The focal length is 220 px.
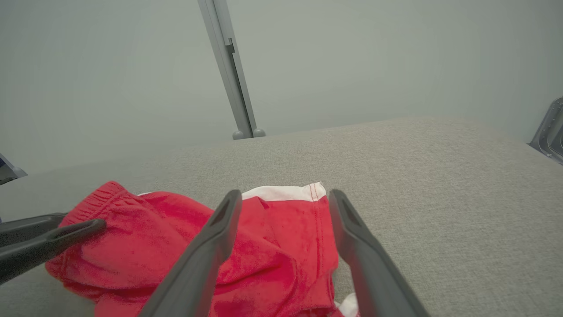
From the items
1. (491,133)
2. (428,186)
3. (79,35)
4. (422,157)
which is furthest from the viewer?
(79,35)

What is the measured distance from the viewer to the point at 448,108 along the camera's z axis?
25.95 inches

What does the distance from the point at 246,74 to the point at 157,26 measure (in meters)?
0.254

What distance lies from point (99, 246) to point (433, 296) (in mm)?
246

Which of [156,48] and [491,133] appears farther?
[156,48]

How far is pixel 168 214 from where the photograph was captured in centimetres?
19.4

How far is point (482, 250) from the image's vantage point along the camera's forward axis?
0.168 meters

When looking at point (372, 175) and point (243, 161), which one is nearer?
point (372, 175)

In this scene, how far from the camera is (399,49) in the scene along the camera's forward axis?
568 millimetres

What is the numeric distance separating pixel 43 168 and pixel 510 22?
1638mm

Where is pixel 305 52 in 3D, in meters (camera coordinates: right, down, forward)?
(0.065, -0.336, 0.583)

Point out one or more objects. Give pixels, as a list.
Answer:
- garment [272,238]

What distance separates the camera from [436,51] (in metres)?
0.565

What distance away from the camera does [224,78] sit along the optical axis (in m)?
0.640

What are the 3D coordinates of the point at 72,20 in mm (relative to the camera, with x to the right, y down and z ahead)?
(-554, -418, 544)

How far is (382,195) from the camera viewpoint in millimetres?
231

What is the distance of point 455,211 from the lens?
202 millimetres

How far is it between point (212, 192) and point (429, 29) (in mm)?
663
